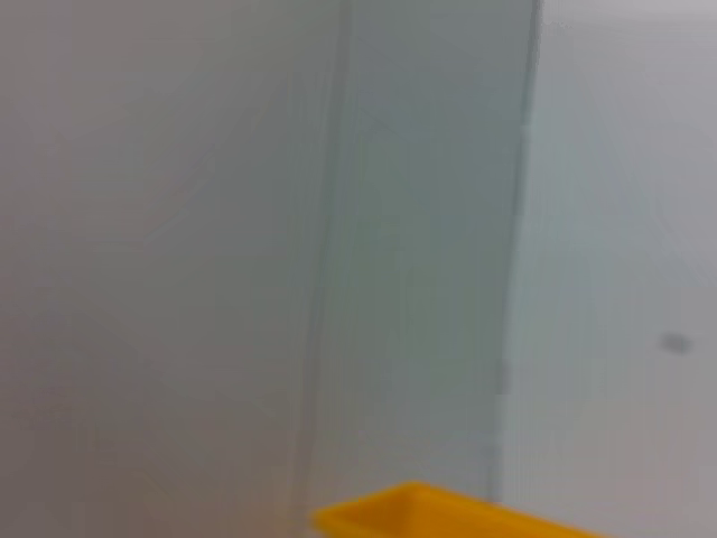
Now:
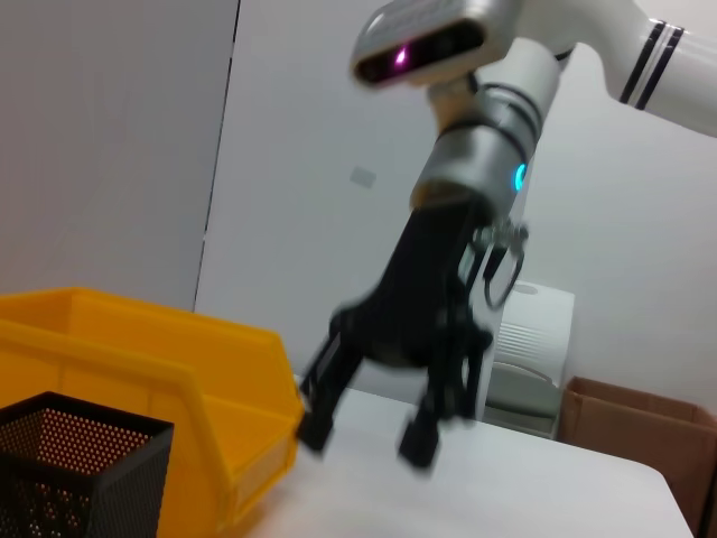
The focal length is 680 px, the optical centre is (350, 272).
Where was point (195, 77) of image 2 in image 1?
[487, 254]
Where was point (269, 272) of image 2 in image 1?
[569, 447]
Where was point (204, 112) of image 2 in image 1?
[495, 285]
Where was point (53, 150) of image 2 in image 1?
[377, 342]
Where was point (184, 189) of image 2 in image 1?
[478, 362]
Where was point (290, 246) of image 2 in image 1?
[592, 418]
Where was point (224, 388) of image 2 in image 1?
out of view
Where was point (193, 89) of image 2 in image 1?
[485, 265]
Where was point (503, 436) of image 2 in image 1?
out of view
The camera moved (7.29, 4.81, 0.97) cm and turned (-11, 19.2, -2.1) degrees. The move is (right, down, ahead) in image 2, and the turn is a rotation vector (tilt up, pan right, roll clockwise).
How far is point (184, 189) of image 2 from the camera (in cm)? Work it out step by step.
Match in image 1: (478, 362)
Lens distortion: small
Corrected for the turn = (478, 362) rotated by (11, -19.2, 2.1) degrees = (246, 230)
Disparity in x = 246 − 184 = 62 px
Pixels from centre = 246 − 350 = -104 px
Depth = (focal length × move right − pixels from centre × move ahead) ÷ disparity = (680 × 7.29 − (-104) × 0.97) ÷ 62 = (4957.2 − (-100.88)) ÷ 62 = 5058.08 ÷ 62 = 81.6 cm
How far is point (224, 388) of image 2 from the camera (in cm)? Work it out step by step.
Match in image 1: out of view, so can't triangulate
Estimated depth ≈ 53.0 cm
